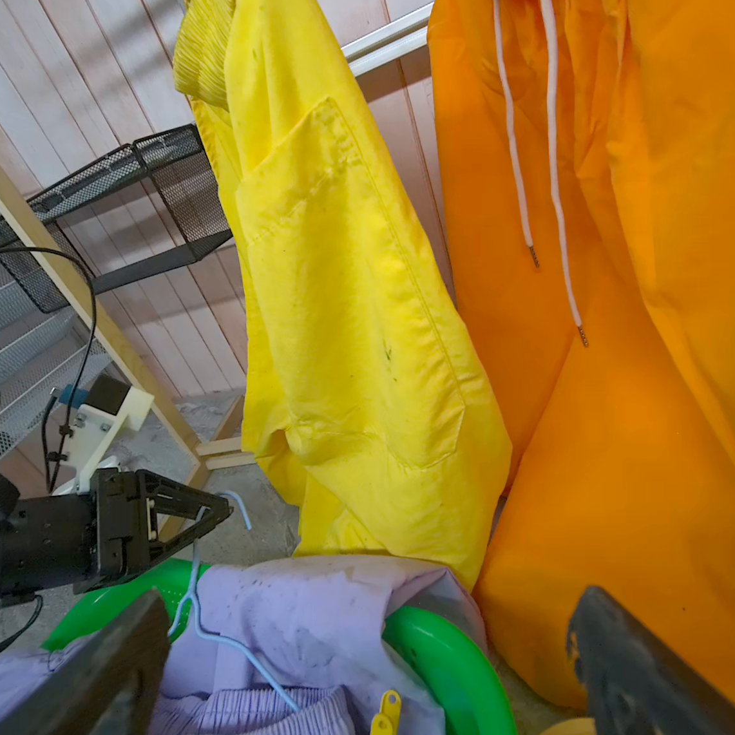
(1) Is the gripper more to the left than the green basket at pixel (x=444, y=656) is?
A) Yes B) No
Solution: A
(2) Say the move that gets the fingers lined up with the yellow clothespin.
A) right by 0 centimeters, down by 19 centimeters B) right by 0 centimeters, up by 19 centimeters
Solution: A
(3) What advance is still needed to bring the fingertips level with the green basket?
A) 6 centimeters B) 9 centimeters
Solution: B
(4) vertical gripper-frame offset to the green basket?
A) down by 17 centimeters B) up by 17 centimeters
Solution: A
